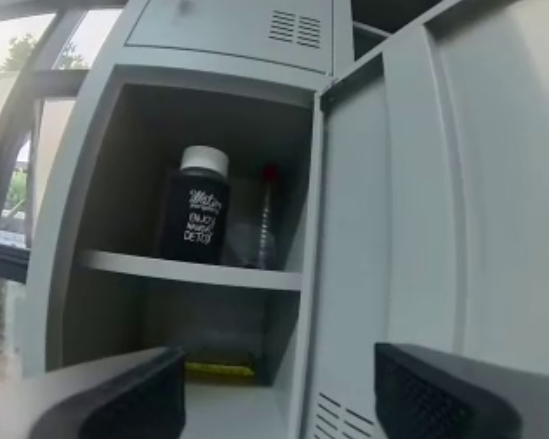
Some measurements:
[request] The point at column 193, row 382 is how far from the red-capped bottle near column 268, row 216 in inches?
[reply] 14.0
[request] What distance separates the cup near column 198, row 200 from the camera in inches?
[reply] 12.2
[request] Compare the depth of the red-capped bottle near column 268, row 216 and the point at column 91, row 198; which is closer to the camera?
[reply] point at column 91, row 198
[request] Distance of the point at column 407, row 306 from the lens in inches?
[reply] 5.9
